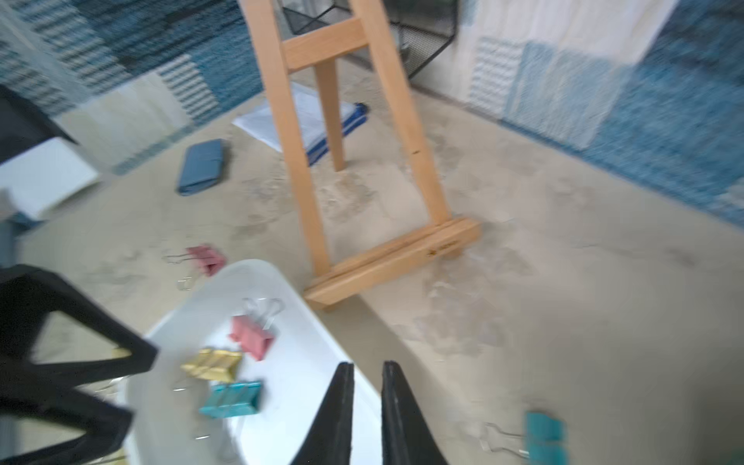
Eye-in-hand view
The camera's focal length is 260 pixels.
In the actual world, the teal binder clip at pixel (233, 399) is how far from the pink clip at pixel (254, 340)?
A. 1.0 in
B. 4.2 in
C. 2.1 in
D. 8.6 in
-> C.
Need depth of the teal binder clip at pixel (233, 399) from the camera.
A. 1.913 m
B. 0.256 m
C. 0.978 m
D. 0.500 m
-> B.
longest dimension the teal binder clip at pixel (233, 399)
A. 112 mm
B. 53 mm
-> B.
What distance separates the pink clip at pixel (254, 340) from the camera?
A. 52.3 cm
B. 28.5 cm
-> B.
